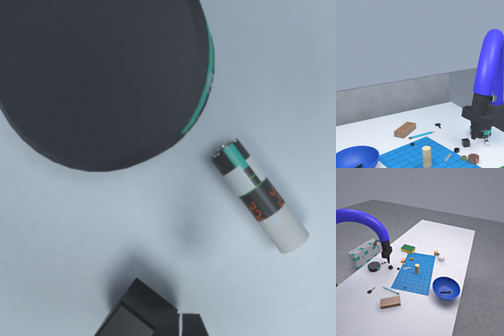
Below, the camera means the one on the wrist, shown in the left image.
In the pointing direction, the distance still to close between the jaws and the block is 8mm.
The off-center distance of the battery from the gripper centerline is 31mm to the right.
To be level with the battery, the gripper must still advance 6mm.
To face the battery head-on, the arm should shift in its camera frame up.
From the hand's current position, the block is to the left.
